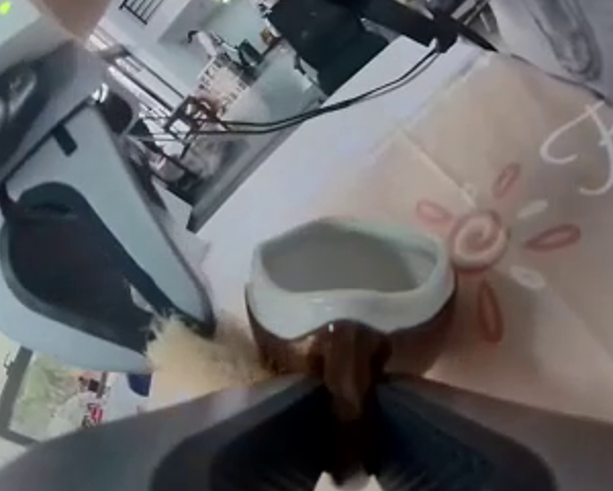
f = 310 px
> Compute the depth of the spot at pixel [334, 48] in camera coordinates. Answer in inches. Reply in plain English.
Roughly 63.0 inches.
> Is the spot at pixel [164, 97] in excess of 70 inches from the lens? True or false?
True
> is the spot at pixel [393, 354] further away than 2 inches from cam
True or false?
True
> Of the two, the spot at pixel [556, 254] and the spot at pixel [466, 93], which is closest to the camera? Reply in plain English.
Should be the spot at pixel [556, 254].
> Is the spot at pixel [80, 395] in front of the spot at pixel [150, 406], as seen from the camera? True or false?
False
